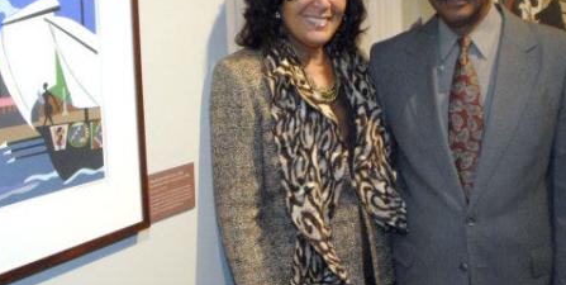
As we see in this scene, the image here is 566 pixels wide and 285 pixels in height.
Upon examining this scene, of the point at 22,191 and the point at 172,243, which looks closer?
the point at 22,191

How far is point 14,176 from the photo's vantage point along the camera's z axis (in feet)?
3.91

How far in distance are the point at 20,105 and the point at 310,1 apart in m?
0.68

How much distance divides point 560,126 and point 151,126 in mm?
929

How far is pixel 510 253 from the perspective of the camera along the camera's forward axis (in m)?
1.70

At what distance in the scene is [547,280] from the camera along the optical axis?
1.76 m

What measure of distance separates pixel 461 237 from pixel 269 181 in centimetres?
47

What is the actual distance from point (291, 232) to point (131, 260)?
345 mm

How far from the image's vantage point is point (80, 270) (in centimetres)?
135

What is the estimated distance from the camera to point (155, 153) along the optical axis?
1.51m

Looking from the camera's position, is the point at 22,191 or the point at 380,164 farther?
the point at 380,164

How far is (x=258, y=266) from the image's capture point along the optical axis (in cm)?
155

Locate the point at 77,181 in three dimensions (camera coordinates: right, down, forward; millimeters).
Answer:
(-361, 69, 1313)

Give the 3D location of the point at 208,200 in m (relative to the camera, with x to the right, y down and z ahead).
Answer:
(-0.17, 0.13, 1.67)

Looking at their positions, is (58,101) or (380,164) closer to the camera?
(58,101)

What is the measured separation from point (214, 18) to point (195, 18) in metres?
0.07

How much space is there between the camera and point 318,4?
1.60 meters

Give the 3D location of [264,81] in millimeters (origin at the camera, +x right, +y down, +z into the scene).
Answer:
(-40, -128, 1569)

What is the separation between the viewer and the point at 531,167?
1.68 m

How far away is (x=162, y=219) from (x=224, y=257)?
26cm

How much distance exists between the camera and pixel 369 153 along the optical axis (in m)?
1.66
